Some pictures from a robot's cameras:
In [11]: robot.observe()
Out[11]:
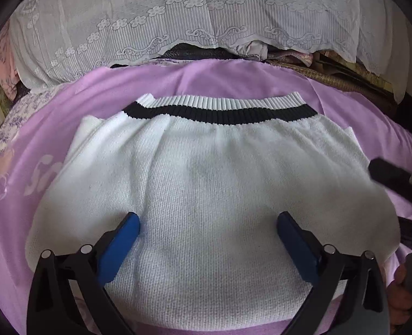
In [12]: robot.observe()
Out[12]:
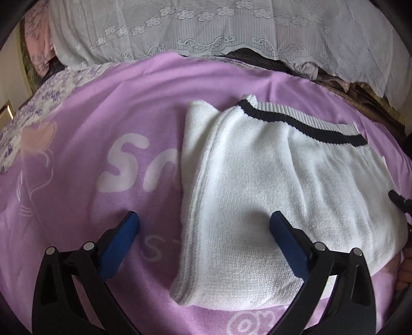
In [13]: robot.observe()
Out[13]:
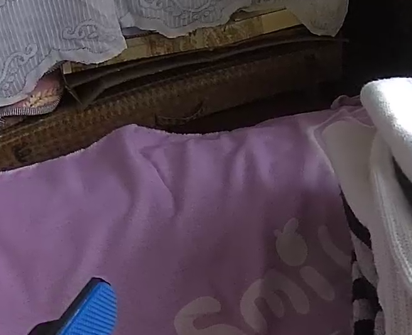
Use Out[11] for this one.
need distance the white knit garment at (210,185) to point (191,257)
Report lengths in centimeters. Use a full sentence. From the white knit garment at (210,185) to point (191,257) it is 5.6 cm.
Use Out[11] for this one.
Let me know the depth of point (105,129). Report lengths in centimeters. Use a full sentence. Measured from the camera, point (105,129) is 16.8 cm away.
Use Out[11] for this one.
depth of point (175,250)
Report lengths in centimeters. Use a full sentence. Looking through the camera, point (175,250) is about 9.5 cm away.
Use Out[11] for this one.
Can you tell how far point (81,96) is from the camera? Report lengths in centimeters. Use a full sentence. Point (81,96) appears at a camera distance of 24.0 cm.
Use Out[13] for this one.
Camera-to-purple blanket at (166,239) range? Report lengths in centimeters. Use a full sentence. Along the camera's viewing axis, the purple blanket at (166,239) is 34.7 cm out.
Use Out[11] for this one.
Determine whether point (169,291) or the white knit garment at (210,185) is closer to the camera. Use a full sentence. Looking at point (169,291) and the white knit garment at (210,185), the camera sits closer to point (169,291).
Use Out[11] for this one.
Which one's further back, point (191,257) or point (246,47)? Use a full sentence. Comparing point (191,257) with point (246,47), the object at greater depth is point (246,47).
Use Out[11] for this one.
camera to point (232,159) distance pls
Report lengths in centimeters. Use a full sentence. The picture puts point (232,159) at a depth of 14.9 cm.
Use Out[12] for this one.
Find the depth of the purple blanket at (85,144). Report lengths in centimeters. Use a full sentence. The camera sees the purple blanket at (85,144) at a depth of 15.4 cm.
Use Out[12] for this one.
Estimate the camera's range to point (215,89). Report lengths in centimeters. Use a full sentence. Point (215,89) appears at a camera distance of 23.1 cm.
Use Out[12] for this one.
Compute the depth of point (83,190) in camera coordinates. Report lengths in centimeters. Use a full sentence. Point (83,190) lies at roughly 11.7 cm from the camera.
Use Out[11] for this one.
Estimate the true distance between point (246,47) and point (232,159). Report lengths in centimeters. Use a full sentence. A string stretched from point (246,47) to point (232,159) would measure 42.4 cm.
